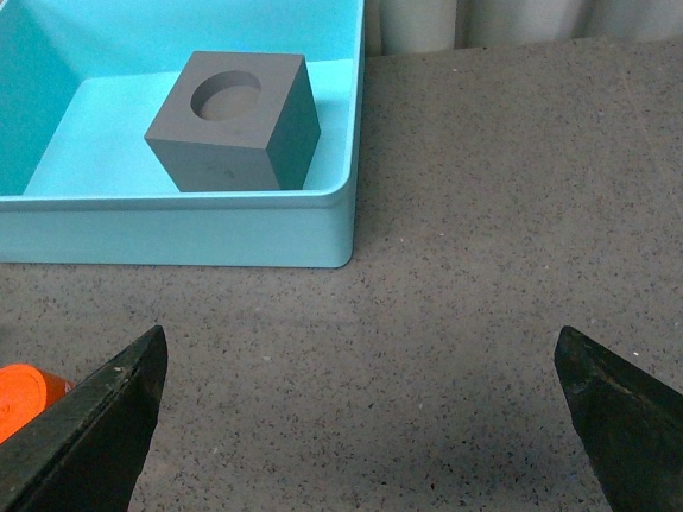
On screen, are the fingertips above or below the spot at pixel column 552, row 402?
Above
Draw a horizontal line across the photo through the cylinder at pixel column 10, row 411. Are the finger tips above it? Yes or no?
Yes
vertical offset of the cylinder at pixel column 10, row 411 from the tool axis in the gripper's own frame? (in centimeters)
down: 12.1
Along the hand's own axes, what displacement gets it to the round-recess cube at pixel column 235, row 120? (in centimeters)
left: 5.9, down: 2.1 and forward: 22.7
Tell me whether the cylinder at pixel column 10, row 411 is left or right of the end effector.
left
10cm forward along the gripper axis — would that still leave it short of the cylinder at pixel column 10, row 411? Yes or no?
No
